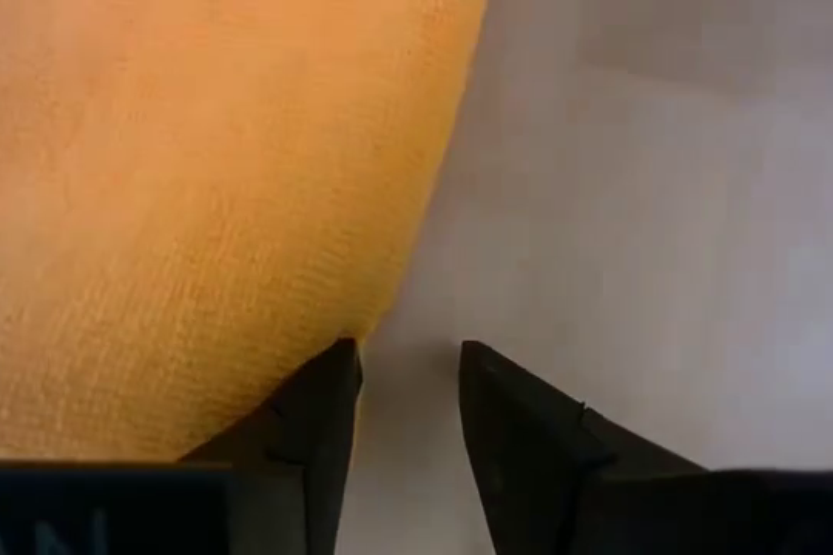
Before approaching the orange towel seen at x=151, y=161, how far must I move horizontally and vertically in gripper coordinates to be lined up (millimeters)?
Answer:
Aligning the claw with the orange towel seen at x=151, y=161 in the gripper's own frame takes 55 mm left and 44 mm up.
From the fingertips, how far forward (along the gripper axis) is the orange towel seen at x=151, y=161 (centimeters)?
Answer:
Around 1.2 cm forward.
